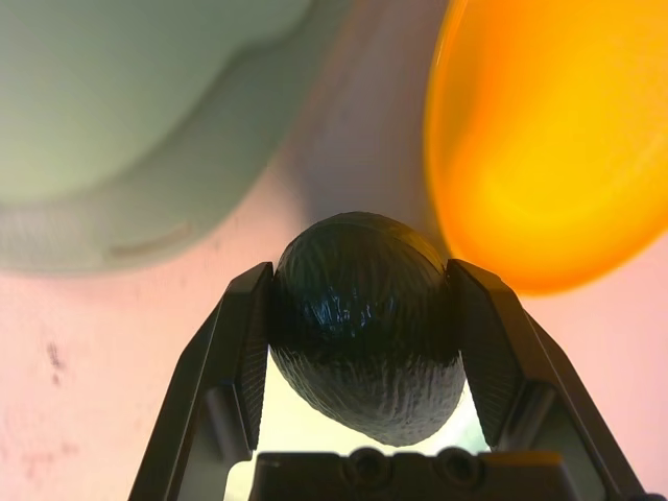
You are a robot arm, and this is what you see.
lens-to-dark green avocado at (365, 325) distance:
3.9 inches.
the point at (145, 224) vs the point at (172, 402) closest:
The point at (172, 402).
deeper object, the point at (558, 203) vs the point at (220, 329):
The point at (558, 203).
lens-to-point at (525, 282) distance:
7.8 inches.
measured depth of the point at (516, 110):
6.6 inches.
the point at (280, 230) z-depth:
6.2 inches.
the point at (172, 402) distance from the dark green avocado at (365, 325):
1.8 inches.
